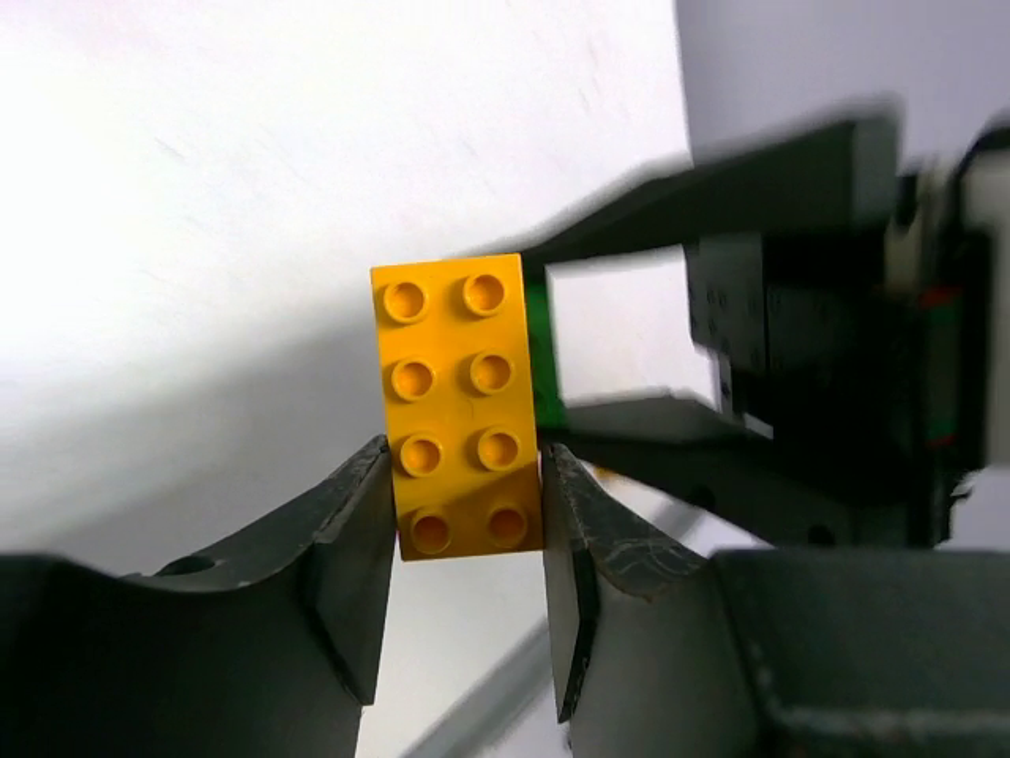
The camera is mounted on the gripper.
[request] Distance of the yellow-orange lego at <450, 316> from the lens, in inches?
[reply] About 5.3 in.
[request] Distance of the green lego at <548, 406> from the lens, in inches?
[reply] About 7.5 in.
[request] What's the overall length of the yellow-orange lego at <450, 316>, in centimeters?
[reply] About 6.6 cm.
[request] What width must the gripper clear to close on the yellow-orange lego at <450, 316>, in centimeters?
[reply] About 3.3 cm.
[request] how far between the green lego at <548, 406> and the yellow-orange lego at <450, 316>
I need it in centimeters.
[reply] About 6.4 cm.
